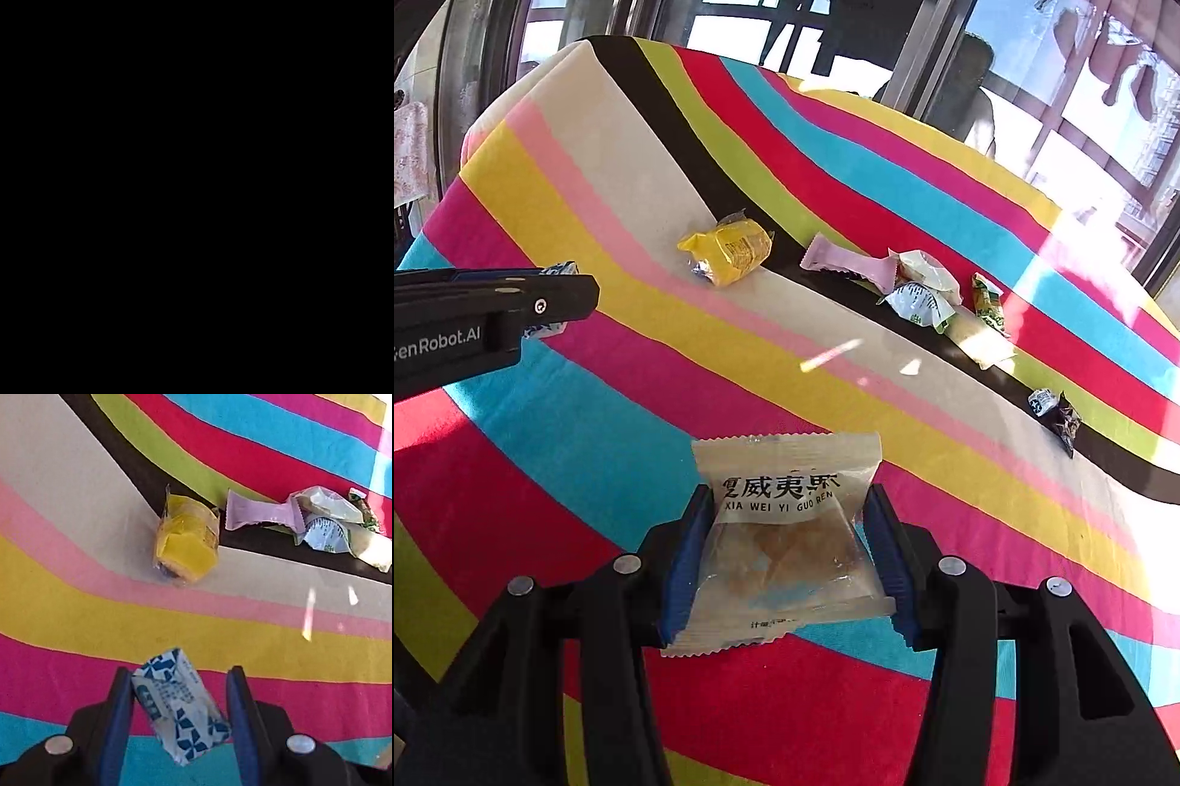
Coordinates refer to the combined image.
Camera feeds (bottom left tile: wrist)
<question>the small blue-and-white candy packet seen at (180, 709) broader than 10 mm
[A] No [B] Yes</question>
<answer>B</answer>
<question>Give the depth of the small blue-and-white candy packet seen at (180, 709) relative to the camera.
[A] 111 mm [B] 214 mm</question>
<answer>A</answer>
